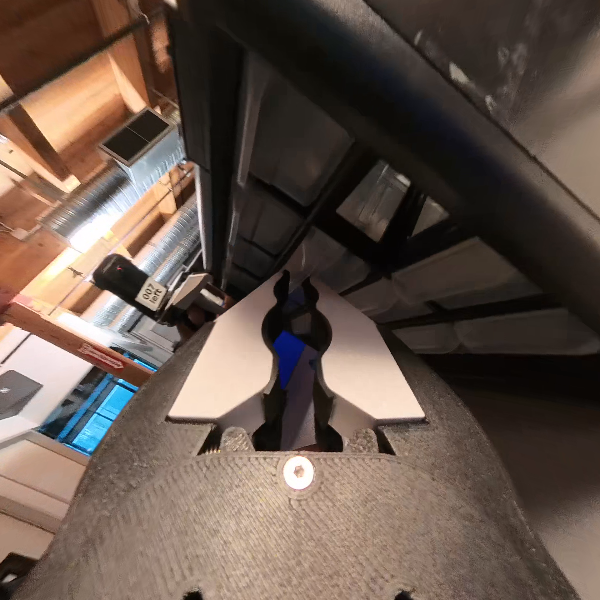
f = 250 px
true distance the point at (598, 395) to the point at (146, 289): 41.4 cm.
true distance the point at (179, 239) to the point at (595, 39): 557.4 cm.
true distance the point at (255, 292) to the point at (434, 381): 7.7 cm.
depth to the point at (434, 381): 7.5 cm.
